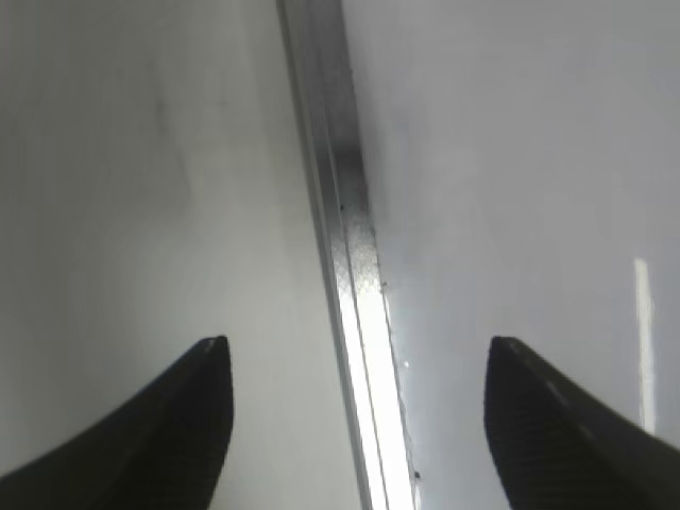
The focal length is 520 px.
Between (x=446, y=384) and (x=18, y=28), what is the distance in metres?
0.194

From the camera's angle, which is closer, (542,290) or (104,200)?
(104,200)

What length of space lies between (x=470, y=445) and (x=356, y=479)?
4.8 cm

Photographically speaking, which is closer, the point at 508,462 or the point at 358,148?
the point at 508,462

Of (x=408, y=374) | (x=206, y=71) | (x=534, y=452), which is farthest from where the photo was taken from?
(x=408, y=374)

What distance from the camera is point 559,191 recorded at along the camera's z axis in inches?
7.76

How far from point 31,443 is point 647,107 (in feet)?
0.847

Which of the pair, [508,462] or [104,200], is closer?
[508,462]

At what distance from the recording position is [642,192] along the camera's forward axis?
0.202m

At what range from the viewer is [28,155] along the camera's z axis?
174 mm

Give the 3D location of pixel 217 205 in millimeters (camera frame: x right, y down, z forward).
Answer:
(-44, -11, 186)

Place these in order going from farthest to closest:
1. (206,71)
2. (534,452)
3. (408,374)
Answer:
(408,374) > (206,71) > (534,452)

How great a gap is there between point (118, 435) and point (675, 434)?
236 mm

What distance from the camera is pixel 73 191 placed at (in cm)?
17.8

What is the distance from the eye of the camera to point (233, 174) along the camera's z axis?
0.604 ft

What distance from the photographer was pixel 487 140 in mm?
190

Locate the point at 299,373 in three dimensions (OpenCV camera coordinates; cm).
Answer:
(-1.6, 5.2, 20.2)

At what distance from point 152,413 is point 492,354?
67 mm

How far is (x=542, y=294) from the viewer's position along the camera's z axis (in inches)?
8.04

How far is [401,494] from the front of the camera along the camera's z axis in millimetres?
212

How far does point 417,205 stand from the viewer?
190 millimetres

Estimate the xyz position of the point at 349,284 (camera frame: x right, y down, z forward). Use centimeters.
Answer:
(0.3, 1.7, 19.4)
